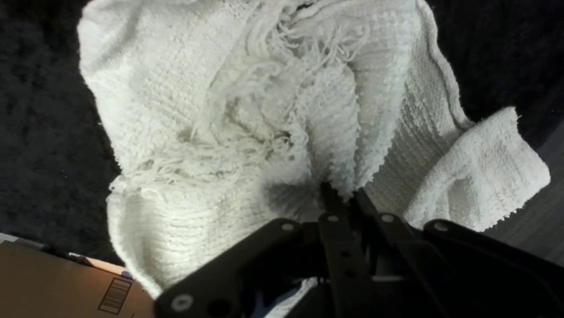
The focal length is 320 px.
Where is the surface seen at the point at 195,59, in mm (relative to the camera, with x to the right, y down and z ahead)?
(-42, -49, 158)

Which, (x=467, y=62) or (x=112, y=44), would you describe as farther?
(x=467, y=62)

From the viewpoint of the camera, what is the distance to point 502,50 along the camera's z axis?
174 mm

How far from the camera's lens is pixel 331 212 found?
0.133 meters

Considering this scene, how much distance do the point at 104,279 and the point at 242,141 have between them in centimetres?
59.8

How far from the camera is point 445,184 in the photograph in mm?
183

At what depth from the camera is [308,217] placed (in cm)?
16.1

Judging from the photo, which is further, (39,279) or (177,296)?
(39,279)

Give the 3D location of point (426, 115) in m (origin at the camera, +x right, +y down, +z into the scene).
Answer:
(0.077, -0.024, 0.174)

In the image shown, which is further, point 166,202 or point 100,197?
point 100,197

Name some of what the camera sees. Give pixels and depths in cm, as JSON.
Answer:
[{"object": "frayed white cloth", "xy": [163, 88], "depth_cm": 16.2}]

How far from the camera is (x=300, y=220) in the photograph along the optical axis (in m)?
0.161

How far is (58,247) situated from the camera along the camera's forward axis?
0.728 feet

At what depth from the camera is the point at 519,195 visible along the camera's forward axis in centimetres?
18.2

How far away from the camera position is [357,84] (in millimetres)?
156

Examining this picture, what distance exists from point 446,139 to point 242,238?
12.3 cm

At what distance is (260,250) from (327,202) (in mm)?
48

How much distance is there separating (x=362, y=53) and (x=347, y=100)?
0.081 feet
